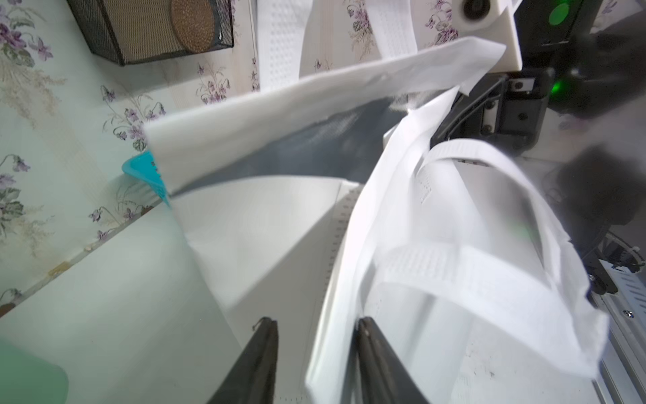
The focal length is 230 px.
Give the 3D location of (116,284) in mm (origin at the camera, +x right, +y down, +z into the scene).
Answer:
(-300, 119, 335)

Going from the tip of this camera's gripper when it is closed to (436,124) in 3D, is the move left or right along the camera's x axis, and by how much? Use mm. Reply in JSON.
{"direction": "right", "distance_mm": 94}

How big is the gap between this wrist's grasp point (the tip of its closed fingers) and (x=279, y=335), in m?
0.031

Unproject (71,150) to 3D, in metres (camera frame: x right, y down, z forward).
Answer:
(-0.405, -0.074, 0.369)

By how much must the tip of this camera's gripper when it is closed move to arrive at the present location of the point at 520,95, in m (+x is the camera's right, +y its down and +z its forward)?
(0.180, -0.137, 0.107)

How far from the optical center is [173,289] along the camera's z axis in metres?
0.331

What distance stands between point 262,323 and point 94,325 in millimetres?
355

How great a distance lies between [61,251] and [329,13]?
0.773 metres

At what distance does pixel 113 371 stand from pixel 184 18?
50.4cm

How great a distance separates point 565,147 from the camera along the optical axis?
596mm

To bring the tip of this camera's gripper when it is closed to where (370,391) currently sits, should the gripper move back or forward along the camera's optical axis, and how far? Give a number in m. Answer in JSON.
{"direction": "back", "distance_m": 0.026}

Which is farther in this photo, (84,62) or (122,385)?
(84,62)

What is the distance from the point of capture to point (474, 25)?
189 mm

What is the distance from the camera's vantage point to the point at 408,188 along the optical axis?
150 mm

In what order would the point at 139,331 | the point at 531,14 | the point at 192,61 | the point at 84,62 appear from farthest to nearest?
the point at 192,61 > the point at 84,62 > the point at 139,331 > the point at 531,14

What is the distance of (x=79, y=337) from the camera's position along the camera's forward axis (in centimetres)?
28.2

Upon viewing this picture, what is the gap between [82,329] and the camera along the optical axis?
11.39 inches

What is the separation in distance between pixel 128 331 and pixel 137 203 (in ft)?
0.912

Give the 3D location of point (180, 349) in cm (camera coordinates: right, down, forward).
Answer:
(-16.7, 17.0, 27.3)

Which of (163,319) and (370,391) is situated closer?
(370,391)

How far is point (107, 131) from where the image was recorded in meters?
0.409

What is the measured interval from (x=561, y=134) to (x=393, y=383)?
0.827 metres

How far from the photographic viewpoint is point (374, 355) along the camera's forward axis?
2.82 inches

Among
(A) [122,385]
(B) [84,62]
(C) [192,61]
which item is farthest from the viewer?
(C) [192,61]

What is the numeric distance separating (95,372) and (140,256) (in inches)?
6.12

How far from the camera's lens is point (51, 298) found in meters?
0.319
